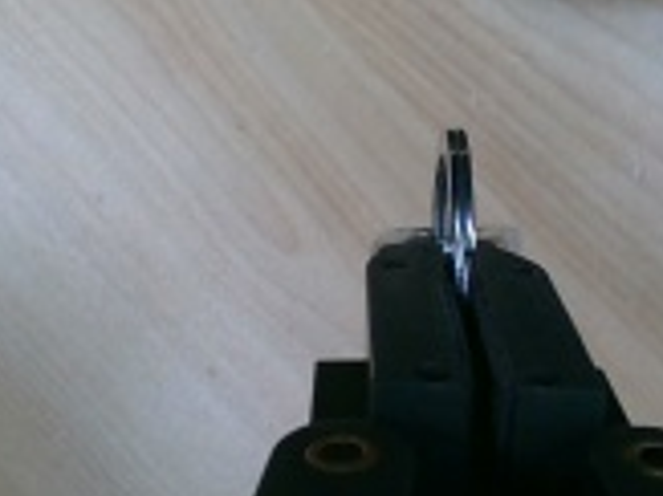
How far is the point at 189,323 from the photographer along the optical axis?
0.242 metres

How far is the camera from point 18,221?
0.245 m

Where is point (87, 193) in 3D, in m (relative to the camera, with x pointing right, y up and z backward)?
(-0.065, 0.014, -0.243)

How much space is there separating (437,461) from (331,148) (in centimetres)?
16.3

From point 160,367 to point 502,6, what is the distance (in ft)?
0.434

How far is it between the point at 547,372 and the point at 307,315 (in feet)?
0.530

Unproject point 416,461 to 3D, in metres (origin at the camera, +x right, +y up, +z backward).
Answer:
(0.008, -0.019, -0.079)

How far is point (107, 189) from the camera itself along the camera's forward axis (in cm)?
24.2

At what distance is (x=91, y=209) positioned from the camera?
243 millimetres

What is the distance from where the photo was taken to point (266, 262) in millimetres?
239

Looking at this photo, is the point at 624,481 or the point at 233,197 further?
the point at 233,197

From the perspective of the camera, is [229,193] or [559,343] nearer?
[559,343]

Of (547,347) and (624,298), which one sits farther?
(624,298)

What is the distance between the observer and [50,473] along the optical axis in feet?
0.812

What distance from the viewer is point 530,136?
23.0 cm

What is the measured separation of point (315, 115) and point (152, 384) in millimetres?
85

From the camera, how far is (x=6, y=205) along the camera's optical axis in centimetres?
24.5

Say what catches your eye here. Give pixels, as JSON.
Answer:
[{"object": "metal ring", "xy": [453, 197]}]
